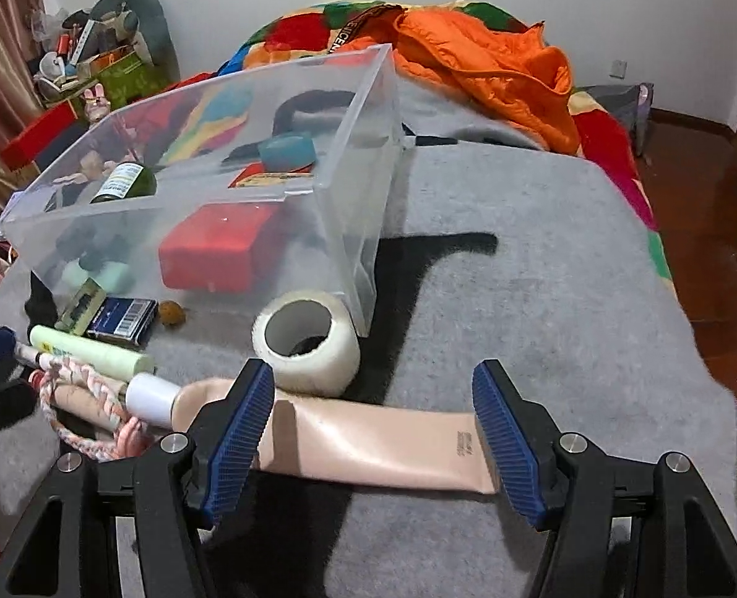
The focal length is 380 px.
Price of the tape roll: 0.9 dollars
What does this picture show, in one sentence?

A two-fingered gripper is positioned over a pinkish-beige tube on a grey blanket, beside a roll of white tape and a clear plastic box.

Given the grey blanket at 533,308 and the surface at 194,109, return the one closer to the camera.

grey blanket at 533,308

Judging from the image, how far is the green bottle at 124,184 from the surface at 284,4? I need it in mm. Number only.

1663

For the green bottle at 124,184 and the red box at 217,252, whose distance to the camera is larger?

green bottle

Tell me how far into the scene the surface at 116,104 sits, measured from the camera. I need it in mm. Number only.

1262

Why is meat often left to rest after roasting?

Resting lets the juices settle back through the meat, so it stays moist when cut.

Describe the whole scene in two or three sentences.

A grey and black blanket is covered with small items, including a beige tube, a roll of white tape and a clear plastic box with things inside it. An orange garment and a colourful cover lie behind them. A black gripper with blue ridged pads reaches in from the bottom of the view.

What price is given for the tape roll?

0.9 dollars

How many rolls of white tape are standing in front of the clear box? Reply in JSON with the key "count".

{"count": 1}

